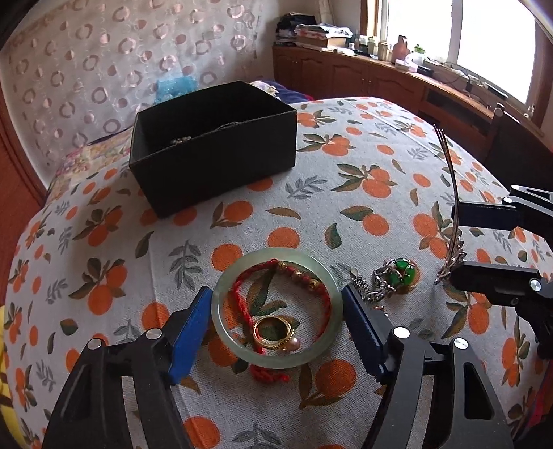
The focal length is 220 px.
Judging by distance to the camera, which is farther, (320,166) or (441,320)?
(320,166)

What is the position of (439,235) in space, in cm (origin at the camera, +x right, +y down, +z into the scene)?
(13.4, 0.8, 14.7)

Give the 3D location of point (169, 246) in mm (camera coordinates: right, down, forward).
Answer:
(-77, 15, 147)

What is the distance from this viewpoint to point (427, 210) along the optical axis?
164 millimetres

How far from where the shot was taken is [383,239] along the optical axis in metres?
0.147

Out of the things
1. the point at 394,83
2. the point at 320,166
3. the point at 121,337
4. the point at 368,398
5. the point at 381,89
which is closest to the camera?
the point at 368,398

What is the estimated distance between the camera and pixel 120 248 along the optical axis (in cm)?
14.6

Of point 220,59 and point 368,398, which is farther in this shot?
point 220,59

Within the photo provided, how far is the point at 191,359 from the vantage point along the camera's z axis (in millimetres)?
76

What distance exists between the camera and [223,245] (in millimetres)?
147

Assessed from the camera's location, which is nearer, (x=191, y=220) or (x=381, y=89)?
(x=191, y=220)

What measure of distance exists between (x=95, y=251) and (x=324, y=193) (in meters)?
0.204

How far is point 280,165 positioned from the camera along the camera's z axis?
187 mm

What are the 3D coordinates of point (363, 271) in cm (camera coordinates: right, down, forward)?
(5.5, 3.0, 13.2)

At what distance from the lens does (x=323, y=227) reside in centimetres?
15.5

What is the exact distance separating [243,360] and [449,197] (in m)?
0.230

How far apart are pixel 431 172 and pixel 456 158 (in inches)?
3.63

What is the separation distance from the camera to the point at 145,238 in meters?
0.152

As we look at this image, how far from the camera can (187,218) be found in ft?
0.535

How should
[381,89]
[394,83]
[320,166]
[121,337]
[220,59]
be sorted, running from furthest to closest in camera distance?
[220,59]
[381,89]
[394,83]
[320,166]
[121,337]

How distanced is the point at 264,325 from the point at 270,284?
2.6cm

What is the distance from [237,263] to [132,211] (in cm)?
11.9

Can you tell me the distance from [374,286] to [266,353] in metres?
0.076
